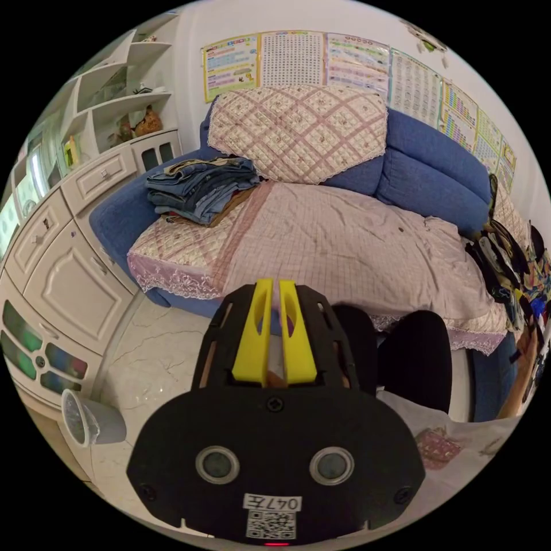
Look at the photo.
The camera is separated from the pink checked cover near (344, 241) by 60.5 cm.
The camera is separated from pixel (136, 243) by 60.3 cm.
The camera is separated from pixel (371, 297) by 46.1 cm.
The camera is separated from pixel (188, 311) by 113.9 cm.
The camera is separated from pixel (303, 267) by 52.1 cm.
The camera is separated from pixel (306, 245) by 58.5 cm.
